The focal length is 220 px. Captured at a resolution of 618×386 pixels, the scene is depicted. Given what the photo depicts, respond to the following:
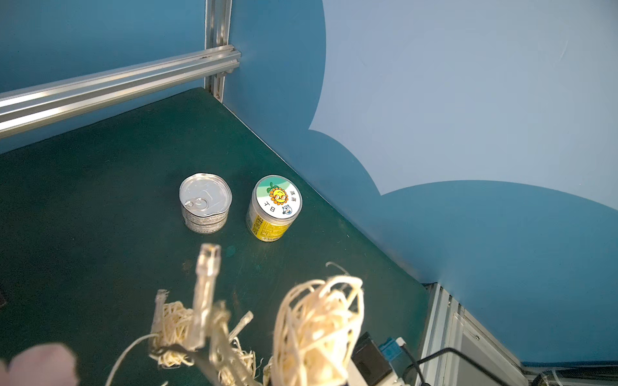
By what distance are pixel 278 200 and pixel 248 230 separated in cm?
8.8

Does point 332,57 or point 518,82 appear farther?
point 332,57

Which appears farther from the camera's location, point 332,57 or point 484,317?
point 484,317

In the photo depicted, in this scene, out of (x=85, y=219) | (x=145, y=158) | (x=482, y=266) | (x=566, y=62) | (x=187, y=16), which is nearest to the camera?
(x=566, y=62)

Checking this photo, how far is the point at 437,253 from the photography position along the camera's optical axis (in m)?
0.49

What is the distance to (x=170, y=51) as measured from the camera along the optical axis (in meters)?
0.42

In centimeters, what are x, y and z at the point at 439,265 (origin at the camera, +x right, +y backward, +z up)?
(30.7, -50.6, -16.0)

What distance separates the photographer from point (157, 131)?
1.340ft

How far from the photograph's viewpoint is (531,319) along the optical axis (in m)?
0.46

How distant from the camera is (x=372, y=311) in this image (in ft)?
1.39

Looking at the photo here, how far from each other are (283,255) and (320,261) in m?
0.08

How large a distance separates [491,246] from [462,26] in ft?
1.17

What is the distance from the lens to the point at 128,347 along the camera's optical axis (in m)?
0.25

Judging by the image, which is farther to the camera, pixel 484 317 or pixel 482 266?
pixel 484 317

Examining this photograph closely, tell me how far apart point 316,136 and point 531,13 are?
1.079ft

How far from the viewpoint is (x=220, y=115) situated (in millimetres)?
489

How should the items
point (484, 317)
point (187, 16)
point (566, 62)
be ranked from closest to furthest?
point (566, 62) < point (187, 16) < point (484, 317)

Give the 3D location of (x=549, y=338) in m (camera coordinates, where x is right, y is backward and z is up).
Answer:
(0.526, -0.462, -0.298)

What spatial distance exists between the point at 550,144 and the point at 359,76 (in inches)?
10.88

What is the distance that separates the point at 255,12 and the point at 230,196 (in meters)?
0.32

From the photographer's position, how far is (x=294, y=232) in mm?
427

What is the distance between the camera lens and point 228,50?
0.47 metres

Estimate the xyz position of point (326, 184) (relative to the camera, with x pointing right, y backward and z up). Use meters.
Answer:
(0.043, -0.541, 0.016)
